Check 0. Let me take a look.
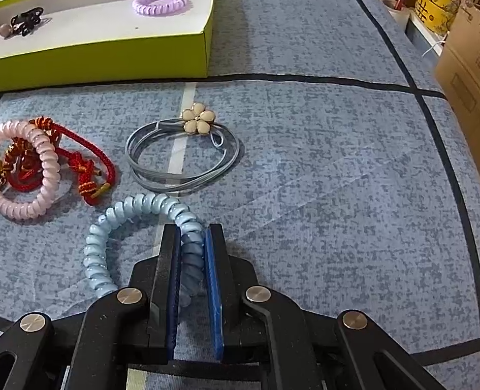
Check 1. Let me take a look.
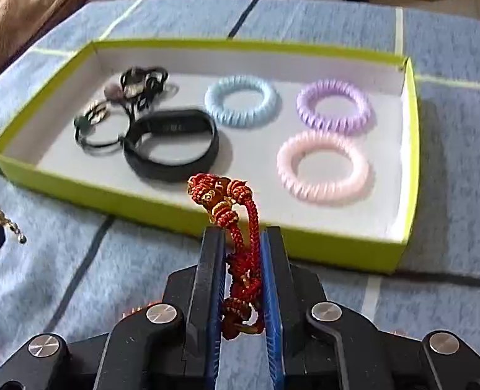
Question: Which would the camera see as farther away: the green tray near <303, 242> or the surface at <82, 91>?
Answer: The surface at <82, 91>.

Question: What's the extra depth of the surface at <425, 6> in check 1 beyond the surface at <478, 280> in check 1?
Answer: 111 cm.

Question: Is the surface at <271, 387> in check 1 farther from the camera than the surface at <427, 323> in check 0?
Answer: Yes.

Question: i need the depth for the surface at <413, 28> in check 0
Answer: 82 cm.

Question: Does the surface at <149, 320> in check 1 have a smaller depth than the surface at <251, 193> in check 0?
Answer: Yes.

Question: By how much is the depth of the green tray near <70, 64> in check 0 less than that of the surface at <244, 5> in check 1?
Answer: 21 cm.

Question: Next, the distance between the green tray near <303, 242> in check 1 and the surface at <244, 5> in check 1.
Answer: 30 cm.

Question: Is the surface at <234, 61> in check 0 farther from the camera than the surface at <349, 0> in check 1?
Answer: No.

